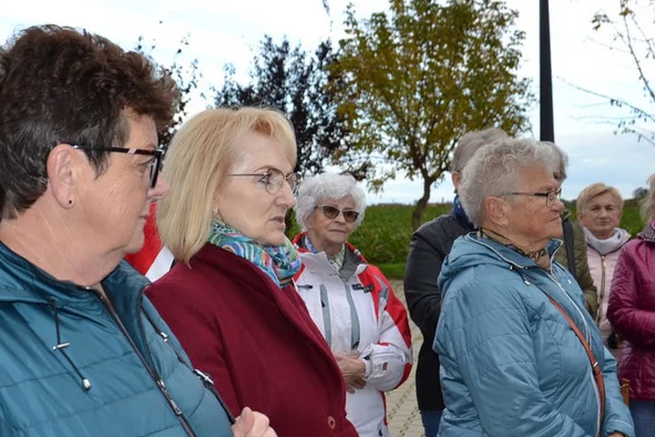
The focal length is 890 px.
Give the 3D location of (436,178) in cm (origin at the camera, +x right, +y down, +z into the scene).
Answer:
(279, -103, 2335)

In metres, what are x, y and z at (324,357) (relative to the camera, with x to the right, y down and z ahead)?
(-0.01, 0.39, 2.47)

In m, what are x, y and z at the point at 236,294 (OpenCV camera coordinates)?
(-0.25, 0.21, 2.42)

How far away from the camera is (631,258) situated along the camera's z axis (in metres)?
5.15

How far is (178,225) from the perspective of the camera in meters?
2.55

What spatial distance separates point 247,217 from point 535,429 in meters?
1.22

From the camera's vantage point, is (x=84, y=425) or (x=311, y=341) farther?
(x=311, y=341)

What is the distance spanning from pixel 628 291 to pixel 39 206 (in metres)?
4.04

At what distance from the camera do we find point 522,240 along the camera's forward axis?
3.40 metres

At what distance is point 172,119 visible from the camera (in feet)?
6.69

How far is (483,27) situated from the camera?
2279 cm

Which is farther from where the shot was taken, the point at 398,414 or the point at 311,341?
the point at 398,414

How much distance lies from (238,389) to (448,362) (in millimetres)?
1348

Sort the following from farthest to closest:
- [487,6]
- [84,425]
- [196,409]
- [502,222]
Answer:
[487,6] > [502,222] > [196,409] > [84,425]

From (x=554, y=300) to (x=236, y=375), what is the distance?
148 cm

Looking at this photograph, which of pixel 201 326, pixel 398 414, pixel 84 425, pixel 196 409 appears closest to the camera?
pixel 84 425

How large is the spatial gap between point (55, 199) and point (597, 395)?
2.31m

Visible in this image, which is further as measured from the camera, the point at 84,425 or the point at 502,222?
the point at 502,222

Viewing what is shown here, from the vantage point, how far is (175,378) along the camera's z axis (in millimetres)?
1778

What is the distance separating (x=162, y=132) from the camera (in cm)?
215

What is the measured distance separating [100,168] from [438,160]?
2195cm

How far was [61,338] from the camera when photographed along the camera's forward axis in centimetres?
158

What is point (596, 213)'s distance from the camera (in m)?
5.98
